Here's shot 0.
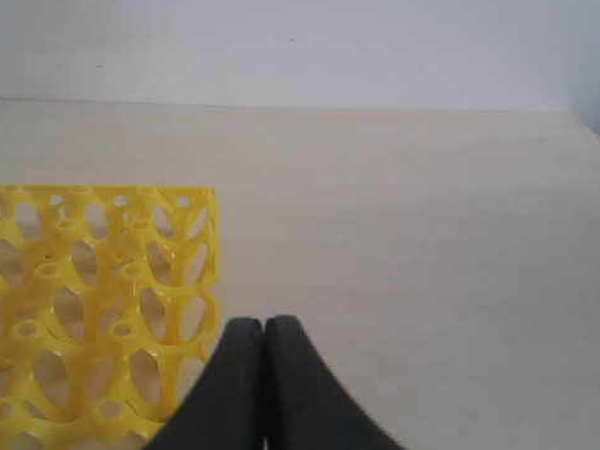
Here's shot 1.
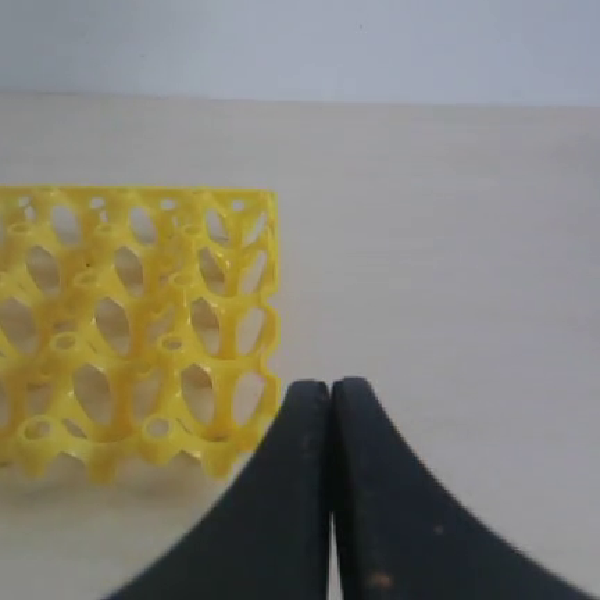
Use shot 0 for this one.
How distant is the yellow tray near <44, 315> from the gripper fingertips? 25.8 centimeters
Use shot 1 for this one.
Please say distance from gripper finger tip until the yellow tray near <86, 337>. 24.8 centimeters
